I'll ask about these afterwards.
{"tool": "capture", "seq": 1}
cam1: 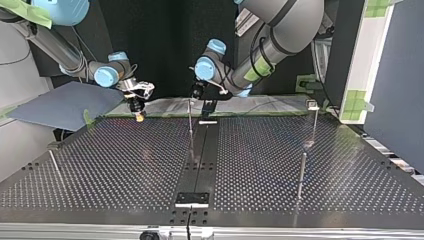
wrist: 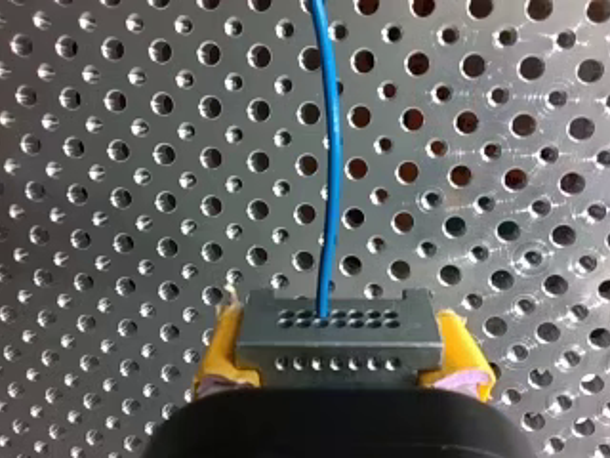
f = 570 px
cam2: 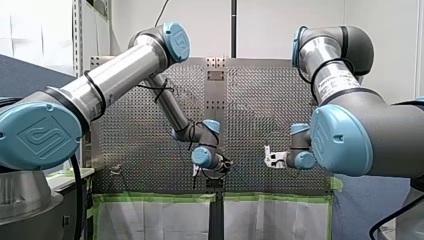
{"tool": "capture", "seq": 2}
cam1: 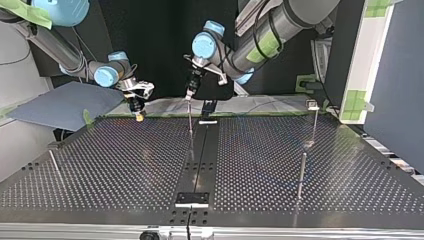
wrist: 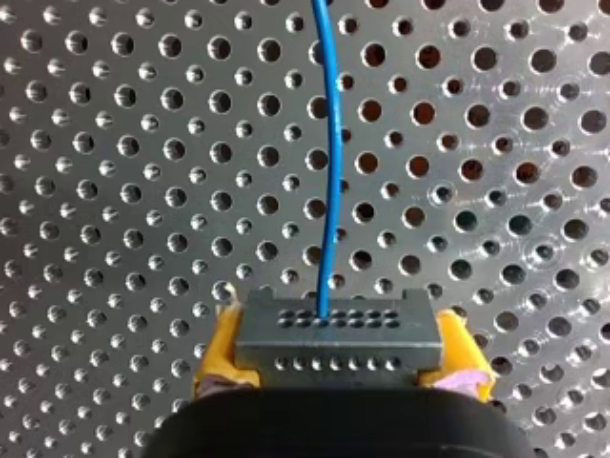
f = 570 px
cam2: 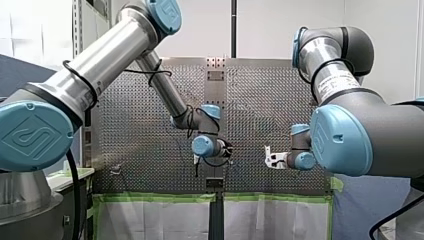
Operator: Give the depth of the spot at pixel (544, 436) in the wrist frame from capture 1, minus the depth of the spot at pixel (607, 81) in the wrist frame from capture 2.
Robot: 3.6 centimeters.
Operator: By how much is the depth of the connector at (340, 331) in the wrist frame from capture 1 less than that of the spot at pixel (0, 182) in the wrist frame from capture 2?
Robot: 14.3 centimeters.
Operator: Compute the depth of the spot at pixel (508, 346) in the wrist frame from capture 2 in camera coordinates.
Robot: 23.2 centimeters.
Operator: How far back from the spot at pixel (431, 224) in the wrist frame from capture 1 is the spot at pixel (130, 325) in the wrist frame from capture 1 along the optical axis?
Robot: 4.4 centimeters.
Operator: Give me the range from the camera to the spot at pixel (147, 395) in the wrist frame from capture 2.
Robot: 27.4 centimeters.
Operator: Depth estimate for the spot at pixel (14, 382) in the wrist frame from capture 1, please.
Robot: 28.6 centimeters.
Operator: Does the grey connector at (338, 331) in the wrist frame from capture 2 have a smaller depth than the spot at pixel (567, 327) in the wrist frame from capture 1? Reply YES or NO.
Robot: YES.
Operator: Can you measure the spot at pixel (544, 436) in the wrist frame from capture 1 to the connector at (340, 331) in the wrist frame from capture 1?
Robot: 16.3 centimeters.
